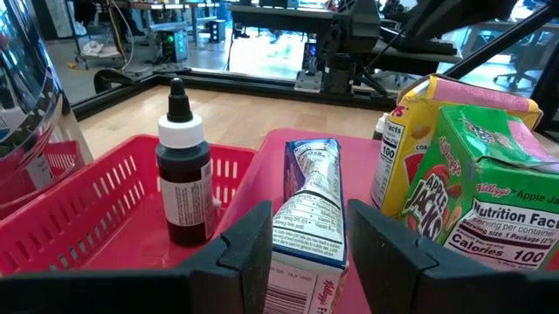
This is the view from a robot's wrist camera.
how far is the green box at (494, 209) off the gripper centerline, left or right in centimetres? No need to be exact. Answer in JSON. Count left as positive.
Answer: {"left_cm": -7}
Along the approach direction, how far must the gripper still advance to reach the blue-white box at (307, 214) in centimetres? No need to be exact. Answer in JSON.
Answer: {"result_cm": 2}
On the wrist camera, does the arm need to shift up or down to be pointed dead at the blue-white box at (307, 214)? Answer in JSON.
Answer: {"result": "down"}
